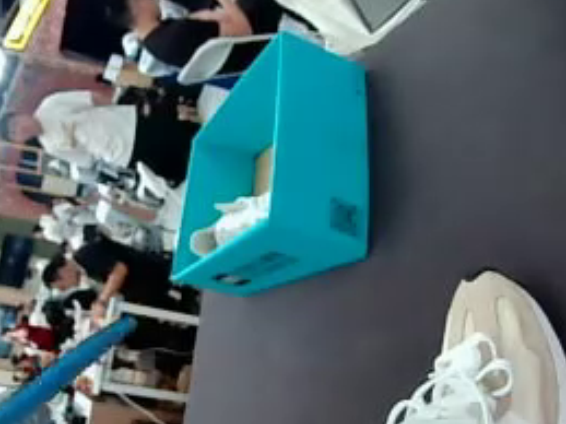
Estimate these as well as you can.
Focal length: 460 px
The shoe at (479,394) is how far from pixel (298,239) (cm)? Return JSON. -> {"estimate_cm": 31.4}
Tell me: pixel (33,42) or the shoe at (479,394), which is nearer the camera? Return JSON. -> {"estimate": "shoe at (479,394)"}
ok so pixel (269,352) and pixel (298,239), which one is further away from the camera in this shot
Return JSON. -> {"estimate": "pixel (269,352)"}
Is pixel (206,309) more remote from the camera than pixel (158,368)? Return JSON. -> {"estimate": false}
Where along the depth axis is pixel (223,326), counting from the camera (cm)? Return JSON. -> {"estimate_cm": 89.1}
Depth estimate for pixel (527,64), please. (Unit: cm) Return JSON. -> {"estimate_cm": 40.4}
